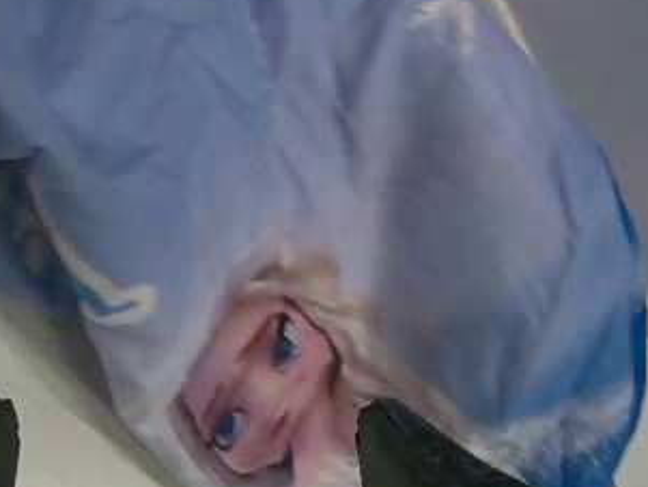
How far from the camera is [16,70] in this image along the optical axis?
0.167 metres

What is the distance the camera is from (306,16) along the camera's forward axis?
0.262 m

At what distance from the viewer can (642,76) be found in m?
0.485

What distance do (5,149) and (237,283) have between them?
8.5cm

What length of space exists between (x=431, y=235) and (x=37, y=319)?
0.137 metres

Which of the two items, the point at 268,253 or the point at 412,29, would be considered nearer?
the point at 268,253

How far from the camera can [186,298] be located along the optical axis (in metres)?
0.215

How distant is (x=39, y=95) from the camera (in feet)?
0.556

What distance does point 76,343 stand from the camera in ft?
0.797

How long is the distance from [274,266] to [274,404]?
4.6cm

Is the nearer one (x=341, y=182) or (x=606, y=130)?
(x=341, y=182)

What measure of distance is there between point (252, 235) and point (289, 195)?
1.64 inches

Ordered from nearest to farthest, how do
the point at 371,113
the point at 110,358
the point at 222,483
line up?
1. the point at 110,358
2. the point at 222,483
3. the point at 371,113

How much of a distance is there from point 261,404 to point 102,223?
0.331ft

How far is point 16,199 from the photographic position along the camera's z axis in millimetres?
220

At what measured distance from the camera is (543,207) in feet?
0.962

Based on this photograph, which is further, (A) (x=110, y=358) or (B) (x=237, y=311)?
(B) (x=237, y=311)

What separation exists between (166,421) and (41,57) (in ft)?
0.358

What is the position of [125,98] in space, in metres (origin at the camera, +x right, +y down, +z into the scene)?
(-0.045, -0.033, 0.191)

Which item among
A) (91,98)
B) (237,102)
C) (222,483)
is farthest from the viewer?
(222,483)

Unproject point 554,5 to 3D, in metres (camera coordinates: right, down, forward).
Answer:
(0.118, -0.123, 0.468)

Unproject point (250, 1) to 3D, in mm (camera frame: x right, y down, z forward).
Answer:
(-22, -69, 247)

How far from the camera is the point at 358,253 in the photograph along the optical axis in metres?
0.303
